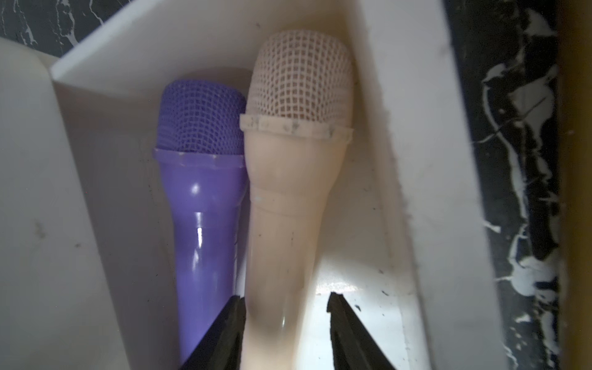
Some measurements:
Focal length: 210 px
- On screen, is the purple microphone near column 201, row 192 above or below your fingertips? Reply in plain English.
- The purple microphone near column 201, row 192 appears above the fingertips in the shot.
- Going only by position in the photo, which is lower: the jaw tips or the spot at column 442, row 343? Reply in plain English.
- In the photo, the spot at column 442, row 343 appears lower than the jaw tips.
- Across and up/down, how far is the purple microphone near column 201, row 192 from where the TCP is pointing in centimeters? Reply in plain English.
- Pointing the fingers straight at the purple microphone near column 201, row 192 calls for a shift of 4.1 cm left and 4.3 cm up.
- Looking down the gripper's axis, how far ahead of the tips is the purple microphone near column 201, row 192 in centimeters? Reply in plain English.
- For the fingertips to be even with the purple microphone near column 201, row 192, the arm must advance 2.3 cm.
